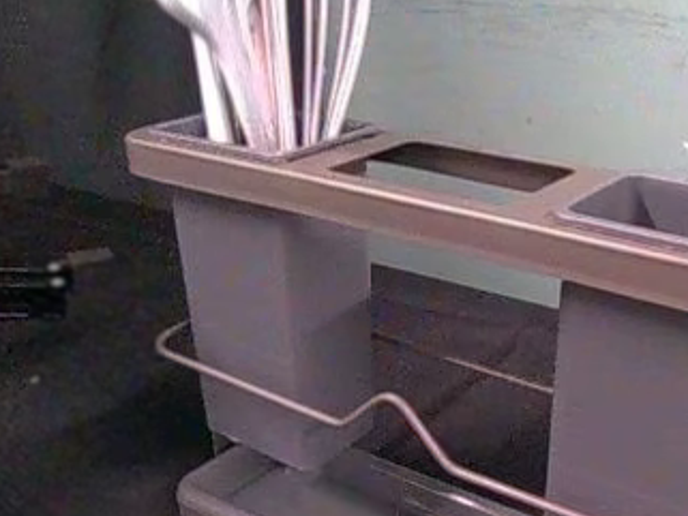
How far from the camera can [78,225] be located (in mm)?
696

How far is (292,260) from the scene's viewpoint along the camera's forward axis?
282 millimetres

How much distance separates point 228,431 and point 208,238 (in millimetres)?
84

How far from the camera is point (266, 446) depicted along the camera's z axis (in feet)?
1.069

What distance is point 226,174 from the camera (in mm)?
271

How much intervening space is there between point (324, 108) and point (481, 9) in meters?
0.582

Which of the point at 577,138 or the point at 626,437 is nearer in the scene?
the point at 626,437

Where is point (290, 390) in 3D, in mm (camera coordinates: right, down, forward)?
(-19, 48, 301)

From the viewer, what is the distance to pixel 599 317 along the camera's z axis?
0.210 meters

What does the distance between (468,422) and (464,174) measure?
172mm

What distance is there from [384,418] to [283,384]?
135mm

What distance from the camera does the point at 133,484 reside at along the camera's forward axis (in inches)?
14.88

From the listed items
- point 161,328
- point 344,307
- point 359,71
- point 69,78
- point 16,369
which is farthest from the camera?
point 359,71

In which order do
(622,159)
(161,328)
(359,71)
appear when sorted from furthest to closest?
(359,71), (622,159), (161,328)

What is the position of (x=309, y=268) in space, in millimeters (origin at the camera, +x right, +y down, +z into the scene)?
(-11, 4, 287)

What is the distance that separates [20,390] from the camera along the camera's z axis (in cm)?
45.3

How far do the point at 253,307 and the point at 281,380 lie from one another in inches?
1.09

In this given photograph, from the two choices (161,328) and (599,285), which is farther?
(161,328)

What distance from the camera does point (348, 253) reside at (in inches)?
11.71

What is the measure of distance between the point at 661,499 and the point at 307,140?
6.08 inches

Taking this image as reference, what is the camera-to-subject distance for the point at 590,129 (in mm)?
791

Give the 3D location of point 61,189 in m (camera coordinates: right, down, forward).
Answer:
(-0.248, -0.058, 0.789)
